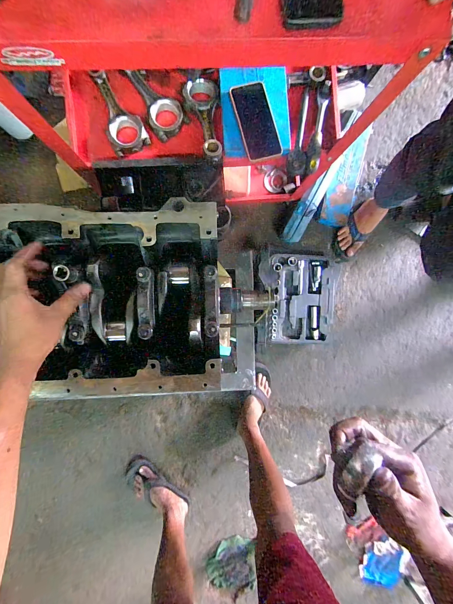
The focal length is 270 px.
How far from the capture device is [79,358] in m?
0.410

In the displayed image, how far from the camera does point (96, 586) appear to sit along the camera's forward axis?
1.040m

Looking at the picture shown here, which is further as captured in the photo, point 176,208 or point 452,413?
point 452,413

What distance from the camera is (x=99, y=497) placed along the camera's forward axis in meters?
1.068

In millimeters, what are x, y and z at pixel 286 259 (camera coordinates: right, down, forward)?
(225, -158, 1019)

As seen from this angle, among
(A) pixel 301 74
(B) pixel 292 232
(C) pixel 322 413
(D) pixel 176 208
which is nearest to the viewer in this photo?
(D) pixel 176 208

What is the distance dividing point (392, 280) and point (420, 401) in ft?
1.752

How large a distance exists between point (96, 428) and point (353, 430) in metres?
1.047

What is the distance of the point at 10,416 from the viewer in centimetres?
29.6

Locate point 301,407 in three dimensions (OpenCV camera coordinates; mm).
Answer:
(298, 419, 1095)

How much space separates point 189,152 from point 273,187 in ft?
1.405

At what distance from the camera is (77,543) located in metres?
1.053

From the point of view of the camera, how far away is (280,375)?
1086mm

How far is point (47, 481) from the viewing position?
3.397 feet

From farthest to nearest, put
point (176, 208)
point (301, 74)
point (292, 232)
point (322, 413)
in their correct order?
point (322, 413), point (292, 232), point (301, 74), point (176, 208)

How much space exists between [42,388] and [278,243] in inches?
32.82

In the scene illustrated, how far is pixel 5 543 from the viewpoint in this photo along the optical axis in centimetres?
26.9

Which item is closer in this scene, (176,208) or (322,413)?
(176,208)

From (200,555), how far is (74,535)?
19.53 inches

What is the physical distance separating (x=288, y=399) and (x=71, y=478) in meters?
0.891

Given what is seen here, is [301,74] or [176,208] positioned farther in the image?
[301,74]

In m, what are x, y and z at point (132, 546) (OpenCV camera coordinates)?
(-0.362, 0.940, 1.056)

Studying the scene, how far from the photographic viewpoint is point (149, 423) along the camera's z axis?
1062mm
